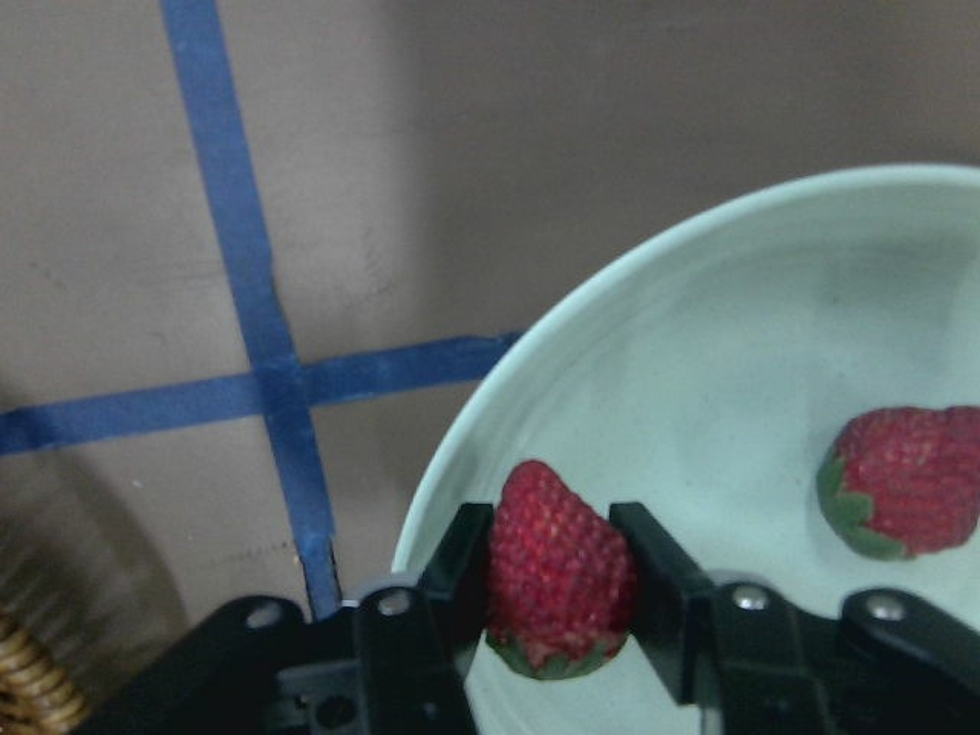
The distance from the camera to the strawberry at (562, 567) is 126 mm.
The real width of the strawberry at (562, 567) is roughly 26 mm.
